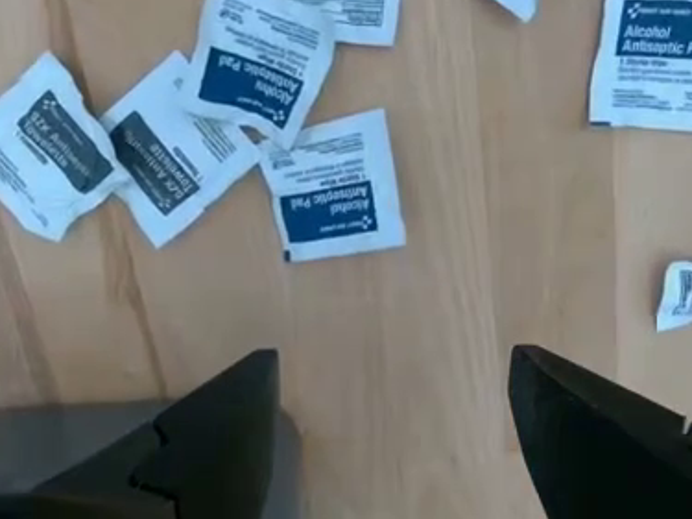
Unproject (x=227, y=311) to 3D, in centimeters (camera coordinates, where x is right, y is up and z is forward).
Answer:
(-4.7, -2.1, 23.8)

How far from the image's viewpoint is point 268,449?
0.094 metres

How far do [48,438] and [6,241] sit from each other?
7.9 centimetres

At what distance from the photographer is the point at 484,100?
21.4 cm

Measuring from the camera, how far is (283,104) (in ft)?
0.694

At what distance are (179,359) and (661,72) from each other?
0.210m

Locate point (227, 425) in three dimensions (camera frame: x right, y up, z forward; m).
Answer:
(-0.015, -0.020, 0.073)

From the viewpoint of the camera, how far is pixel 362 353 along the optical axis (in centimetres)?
24.3

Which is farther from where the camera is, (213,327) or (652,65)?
(213,327)

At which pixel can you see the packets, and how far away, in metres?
(336, 189), 0.221 metres

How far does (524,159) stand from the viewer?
8.67 inches

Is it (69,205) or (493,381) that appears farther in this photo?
(493,381)

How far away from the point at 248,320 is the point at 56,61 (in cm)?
11.7

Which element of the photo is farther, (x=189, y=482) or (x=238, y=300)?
(x=238, y=300)

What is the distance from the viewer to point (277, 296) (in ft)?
0.775

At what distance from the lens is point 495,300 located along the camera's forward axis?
236 millimetres

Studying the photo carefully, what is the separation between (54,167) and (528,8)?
0.177 meters

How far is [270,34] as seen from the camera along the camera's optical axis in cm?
20.4
